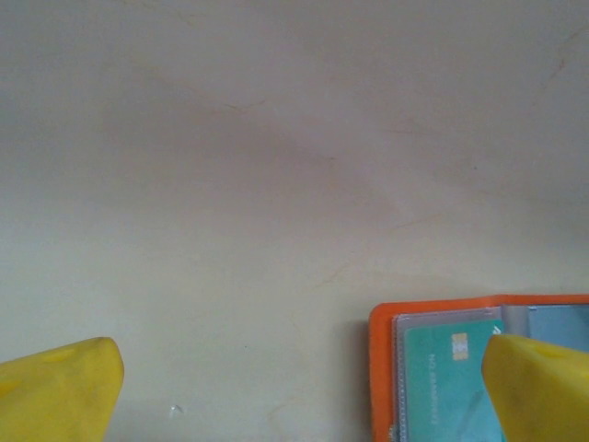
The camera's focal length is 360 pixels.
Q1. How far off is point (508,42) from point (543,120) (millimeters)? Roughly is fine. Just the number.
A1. 46

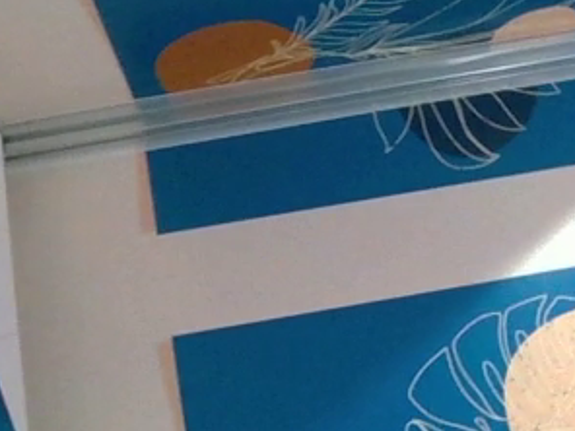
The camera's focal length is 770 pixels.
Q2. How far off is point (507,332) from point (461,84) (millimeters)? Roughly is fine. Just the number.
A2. 283

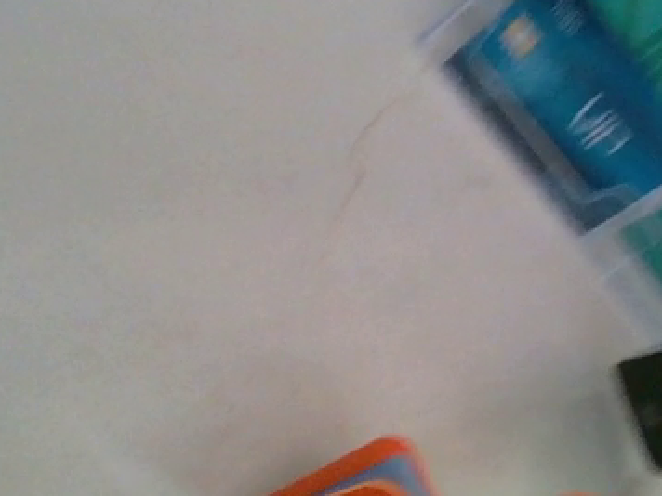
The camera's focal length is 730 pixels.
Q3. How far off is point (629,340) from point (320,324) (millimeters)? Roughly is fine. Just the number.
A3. 136

